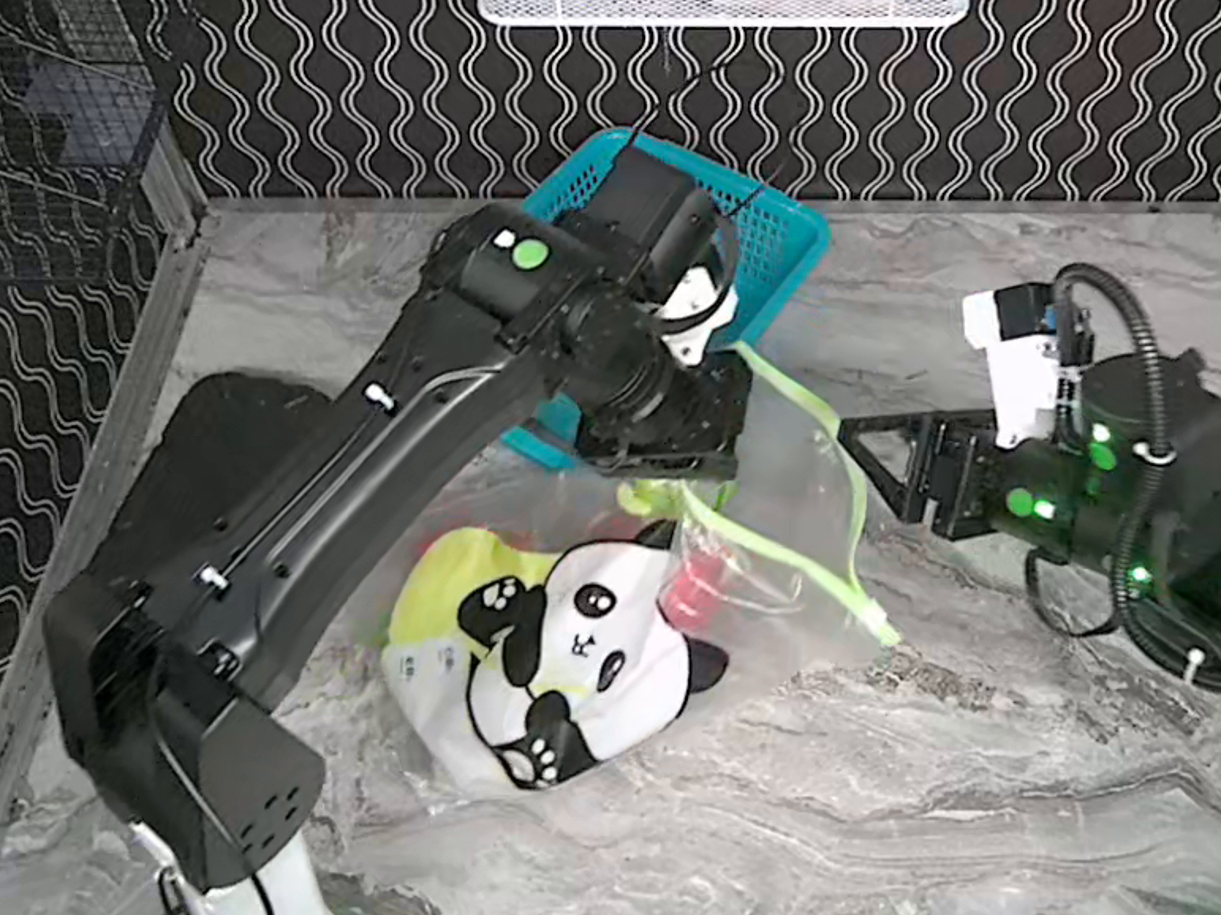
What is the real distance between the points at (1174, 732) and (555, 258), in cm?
65.1
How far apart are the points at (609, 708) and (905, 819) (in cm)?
24.4
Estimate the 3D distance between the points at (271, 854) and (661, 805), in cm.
41.3
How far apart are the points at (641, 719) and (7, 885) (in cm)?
46.8
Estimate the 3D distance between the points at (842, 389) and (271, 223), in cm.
61.5
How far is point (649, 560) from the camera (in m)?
0.762
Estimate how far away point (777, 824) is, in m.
0.848
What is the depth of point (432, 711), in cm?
80.3
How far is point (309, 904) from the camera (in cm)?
61.4
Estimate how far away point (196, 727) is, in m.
0.423
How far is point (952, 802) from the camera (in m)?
0.860
